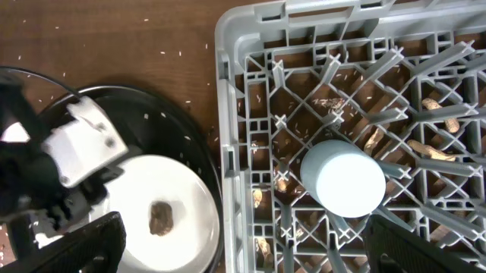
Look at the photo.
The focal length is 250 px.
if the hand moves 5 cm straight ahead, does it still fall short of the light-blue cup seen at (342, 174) yep
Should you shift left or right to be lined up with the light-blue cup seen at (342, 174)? right
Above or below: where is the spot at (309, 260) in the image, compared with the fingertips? below
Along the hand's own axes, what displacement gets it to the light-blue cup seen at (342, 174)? right: 8.5 cm, down: 4.4 cm, forward: 10.4 cm
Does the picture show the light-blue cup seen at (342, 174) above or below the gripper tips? above
